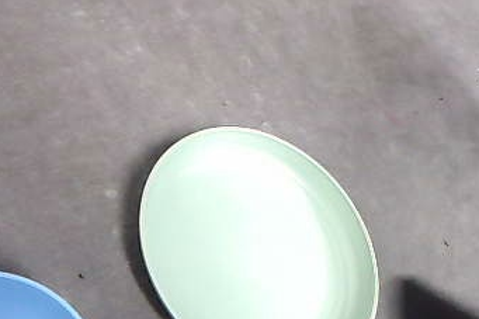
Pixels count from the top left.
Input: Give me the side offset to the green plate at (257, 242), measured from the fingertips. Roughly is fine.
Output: Estimate: 6 centimetres to the right.
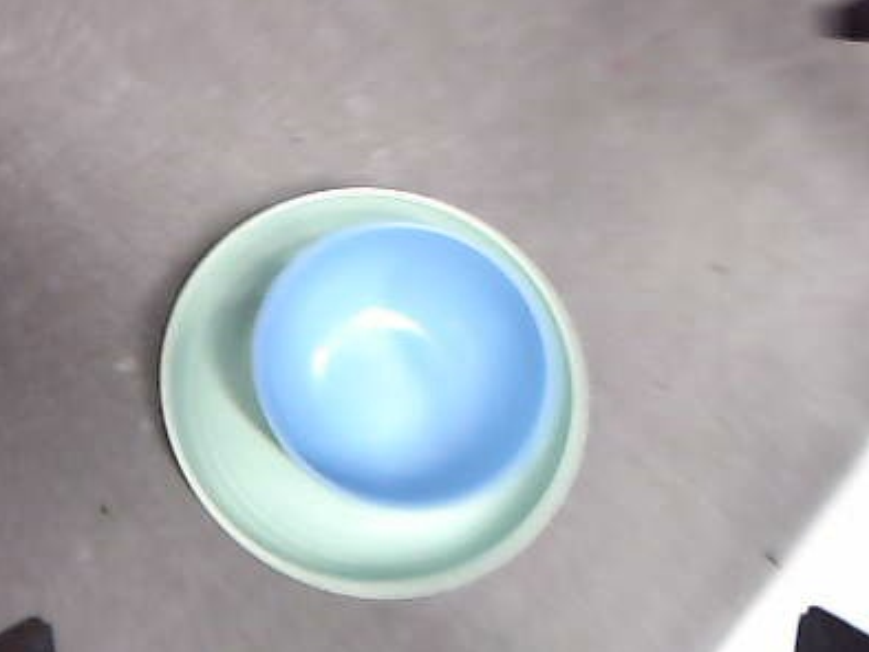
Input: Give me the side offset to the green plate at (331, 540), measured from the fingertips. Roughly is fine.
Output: Estimate: 5 centimetres to the left.
